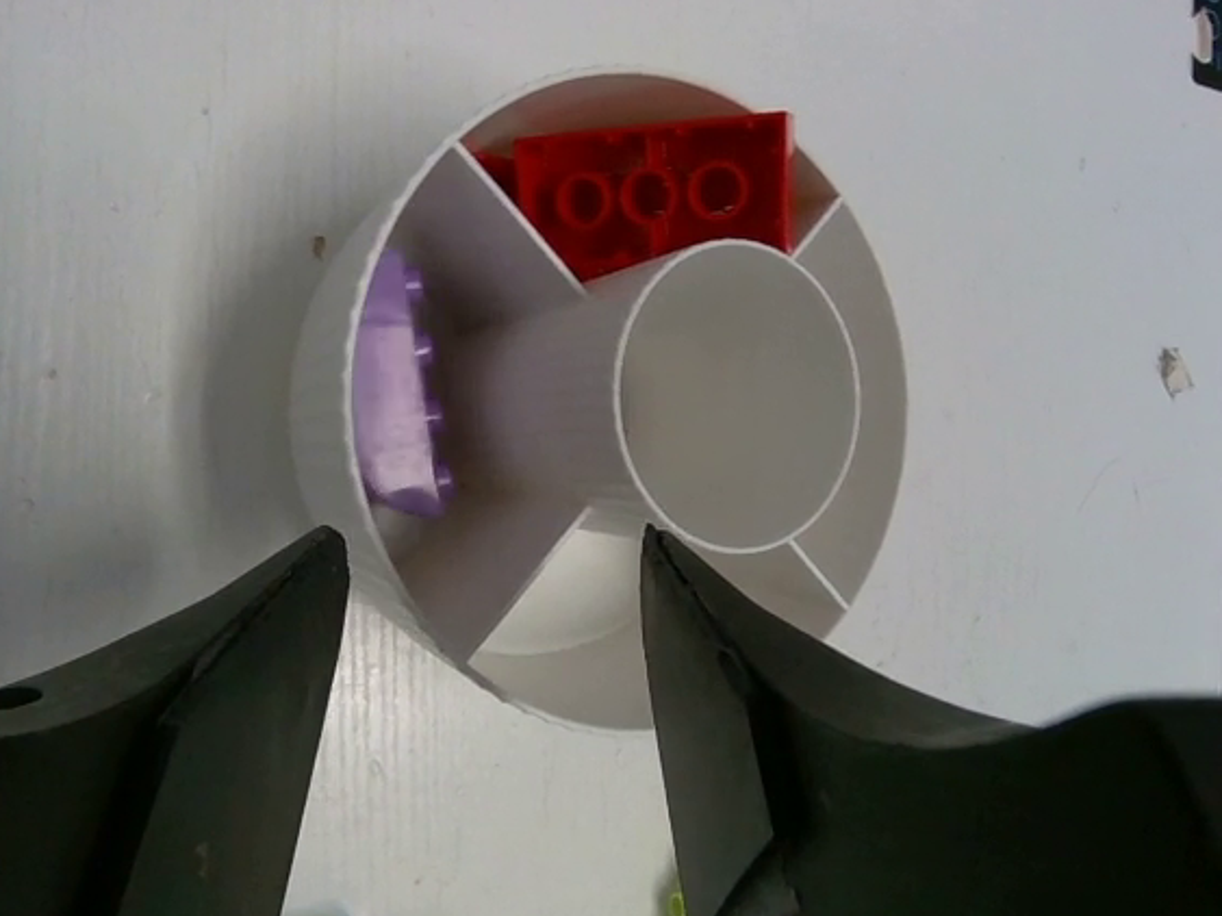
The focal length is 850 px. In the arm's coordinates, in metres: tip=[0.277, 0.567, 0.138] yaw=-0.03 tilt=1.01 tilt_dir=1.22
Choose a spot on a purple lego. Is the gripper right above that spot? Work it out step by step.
Purple lego: at (393, 409)
Where the gripper would land: (329, 524)
Offset right in the picture ≈ -0.004 m
Offset up in the picture ≈ 0.029 m
Picture right, in the arm's axes = (cos(yaw), sin(yaw)) = (cos(-0.03), sin(-0.03)) = (1.000, -0.030)
Picture up, in the arm's axes = (-sin(yaw), cos(yaw)) = (0.030, 1.000)
Move = offset right * picture right + offset up * picture up = -0.004 * (1.000, -0.030) + 0.029 * (0.030, 1.000) = (-0.003, 0.029) m
Goal = tip + move = (0.277, 0.567) + (-0.003, 0.029) = (0.274, 0.596) m
Distance to move = sqrt((-0.003)^2 + 0.029^2) = 0.029 m
Lined up (within 0.02 m)? 0.029 >= 0.02, so no
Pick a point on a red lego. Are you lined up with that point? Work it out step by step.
Red lego: at (656, 192)
Where the gripper would land: (329, 524)
Offset right in the picture ≈ 0.053 m
Offset up in the picture ≈ 0.081 m
Picture right, in the arm's axes = (cos(yaw), sin(yaw)) = (cos(-0.03), sin(-0.03)) = (1.000, -0.030)
Picture up, in the arm's axes = (-sin(yaw), cos(yaw)) = (0.030, 1.000)
Move = offset right * picture right + offset up * picture up = 0.053 * (1.000, -0.030) + 0.081 * (0.030, 1.000) = (0.055, 0.079) m
Goal = tip + move = (0.277, 0.567) + (0.055, 0.079) = (0.332, 0.646) m
Distance to move = sqrt(0.055^2 + 0.079^2) = 0.096 m
Lined up (within 0.02 m)? 0.096 >= 0.02, so no
